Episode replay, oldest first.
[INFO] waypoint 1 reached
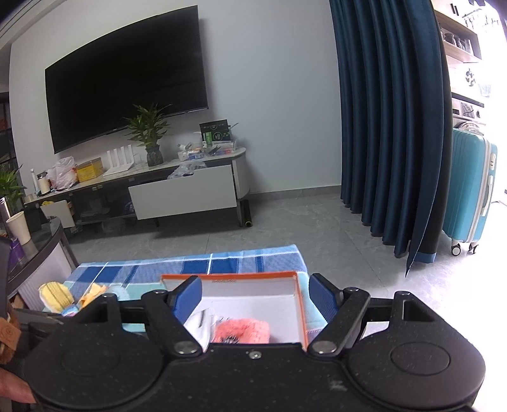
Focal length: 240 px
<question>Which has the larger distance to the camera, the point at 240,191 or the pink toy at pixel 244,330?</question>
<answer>The point at 240,191.</answer>
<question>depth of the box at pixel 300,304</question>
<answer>Approximately 28.6 centimeters.</answer>
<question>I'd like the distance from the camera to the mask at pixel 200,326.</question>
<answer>Approximately 26.9 centimeters.</answer>
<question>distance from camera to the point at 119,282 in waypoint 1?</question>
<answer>Approximately 42.1 centimeters.</answer>
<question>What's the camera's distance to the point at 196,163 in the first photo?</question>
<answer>Approximately 116.3 centimeters.</answer>
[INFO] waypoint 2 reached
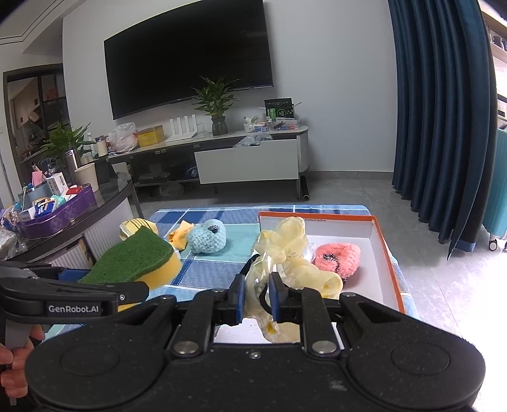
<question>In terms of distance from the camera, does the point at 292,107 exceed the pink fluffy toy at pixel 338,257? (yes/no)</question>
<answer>Yes.</answer>
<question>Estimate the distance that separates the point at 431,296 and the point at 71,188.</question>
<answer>Approximately 128.1 centimeters.</answer>
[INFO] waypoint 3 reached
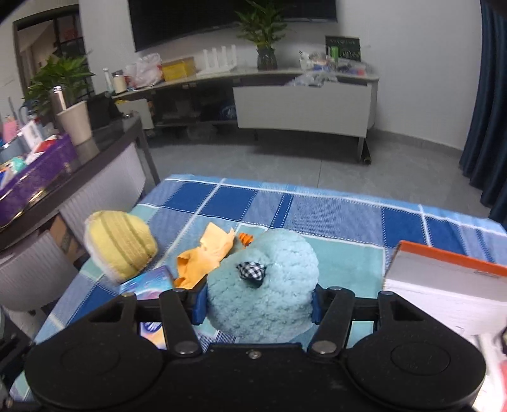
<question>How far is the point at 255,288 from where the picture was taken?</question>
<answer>Approximately 10.4 centimeters.</answer>
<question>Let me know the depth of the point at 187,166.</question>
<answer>Approximately 117.0 centimeters.</answer>
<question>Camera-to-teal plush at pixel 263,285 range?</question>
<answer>Approximately 10.3 centimeters.</answer>
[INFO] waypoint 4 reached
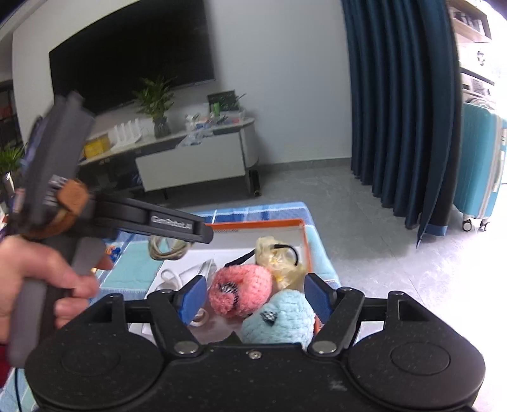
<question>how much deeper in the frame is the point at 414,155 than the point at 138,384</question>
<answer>Approximately 76.0 centimeters.</answer>
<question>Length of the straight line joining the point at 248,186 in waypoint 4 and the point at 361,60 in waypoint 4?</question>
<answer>Approximately 99.0 centimeters.</answer>
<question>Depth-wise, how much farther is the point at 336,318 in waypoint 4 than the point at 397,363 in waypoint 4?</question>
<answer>Approximately 2.7 centimeters.</answer>
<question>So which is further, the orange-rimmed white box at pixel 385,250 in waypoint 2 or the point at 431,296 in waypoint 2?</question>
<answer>The point at 431,296 in waypoint 2.</answer>
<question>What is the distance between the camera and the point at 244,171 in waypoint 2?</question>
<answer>Approximately 129.2 centimeters.</answer>
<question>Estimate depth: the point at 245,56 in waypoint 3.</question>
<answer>Approximately 109.3 centimeters.</answer>
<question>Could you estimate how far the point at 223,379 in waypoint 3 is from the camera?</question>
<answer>Approximately 4.5 centimeters.</answer>
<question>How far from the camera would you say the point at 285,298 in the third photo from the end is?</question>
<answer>Approximately 9.6 centimeters.</answer>
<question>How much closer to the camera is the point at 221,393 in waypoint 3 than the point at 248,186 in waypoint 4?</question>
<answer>132.5 centimeters.</answer>
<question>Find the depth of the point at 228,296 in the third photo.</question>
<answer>Approximately 10.5 centimeters.</answer>
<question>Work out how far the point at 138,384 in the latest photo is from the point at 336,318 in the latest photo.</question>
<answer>Approximately 6.2 centimeters.</answer>
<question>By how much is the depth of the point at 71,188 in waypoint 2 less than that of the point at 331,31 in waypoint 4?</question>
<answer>48.8 centimeters.</answer>
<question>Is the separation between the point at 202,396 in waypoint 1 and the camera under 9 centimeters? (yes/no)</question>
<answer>Yes.</answer>
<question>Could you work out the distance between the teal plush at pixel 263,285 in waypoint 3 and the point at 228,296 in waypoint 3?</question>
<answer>Approximately 1.7 centimeters.</answer>
